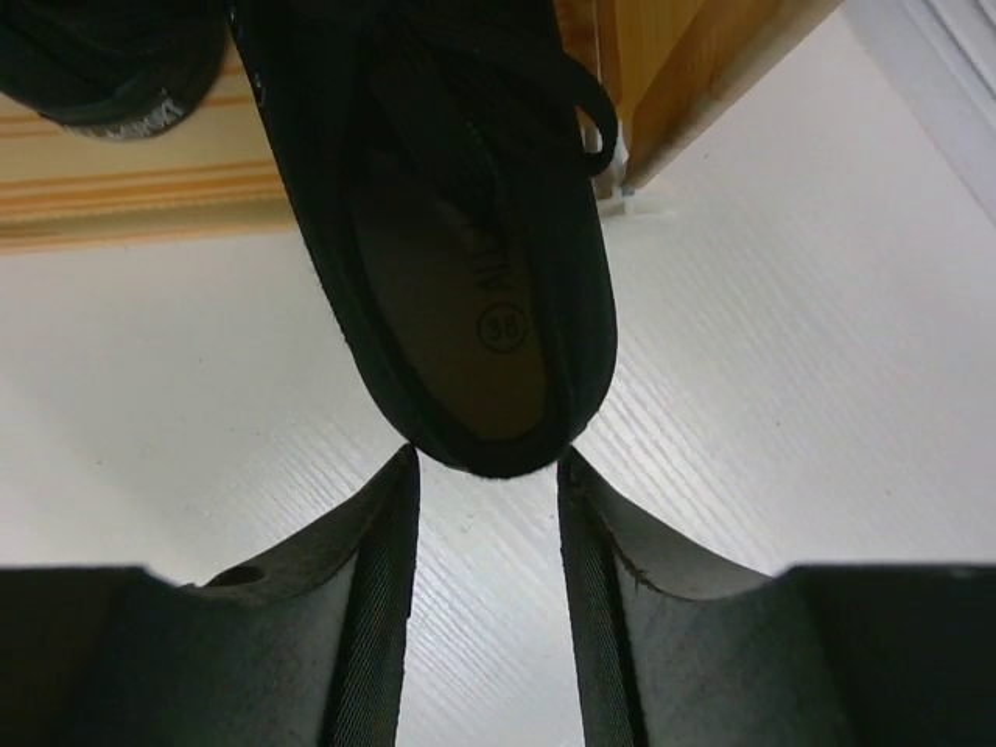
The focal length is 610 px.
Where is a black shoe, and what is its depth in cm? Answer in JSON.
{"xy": [420, 120], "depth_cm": 11.7}
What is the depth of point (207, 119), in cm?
18.6
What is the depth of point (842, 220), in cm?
20.1
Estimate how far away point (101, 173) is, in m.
0.188
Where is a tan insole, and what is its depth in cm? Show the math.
Location: (452, 288)
Opposite edges: (398, 170), (527, 429)
Size in pixels = sqrt((527 - 398)^2 + (429 - 170)^2) = 289 px
Real size ≈ 6.0 cm
Depth = focal length * real size / size in pixels = 610 * 6.0 / 289 = 12.7 cm
